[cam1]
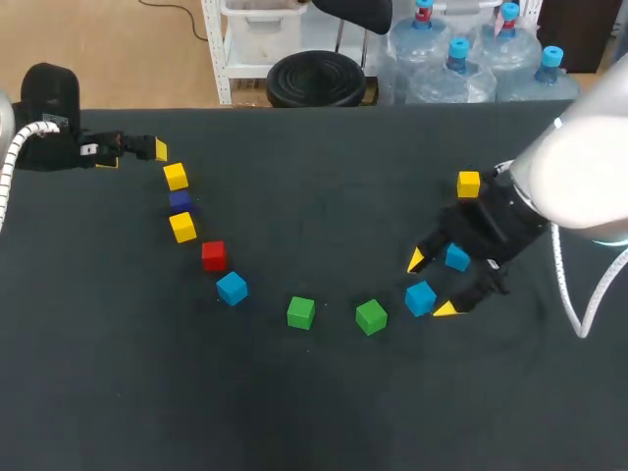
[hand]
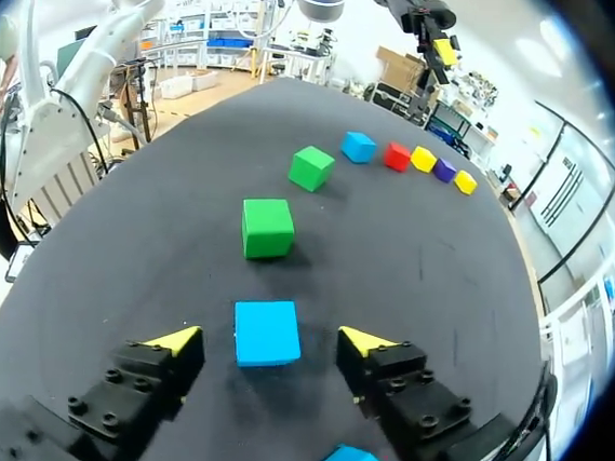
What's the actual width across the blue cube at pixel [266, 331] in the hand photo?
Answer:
3.0 cm
